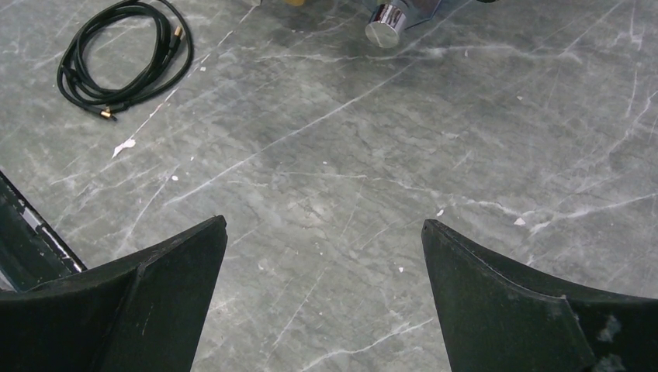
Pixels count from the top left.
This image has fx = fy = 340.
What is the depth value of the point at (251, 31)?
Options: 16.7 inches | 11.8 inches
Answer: 16.7 inches
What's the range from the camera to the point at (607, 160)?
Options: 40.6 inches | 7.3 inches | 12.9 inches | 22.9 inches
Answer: 12.9 inches
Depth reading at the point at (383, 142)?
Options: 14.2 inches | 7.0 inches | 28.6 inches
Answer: 14.2 inches
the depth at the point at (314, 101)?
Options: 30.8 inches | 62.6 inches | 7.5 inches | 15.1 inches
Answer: 15.1 inches
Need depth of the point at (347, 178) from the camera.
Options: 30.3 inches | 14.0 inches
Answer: 14.0 inches
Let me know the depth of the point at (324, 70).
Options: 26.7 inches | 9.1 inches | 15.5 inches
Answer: 15.5 inches
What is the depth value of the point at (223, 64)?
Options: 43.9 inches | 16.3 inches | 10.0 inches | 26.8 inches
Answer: 16.3 inches
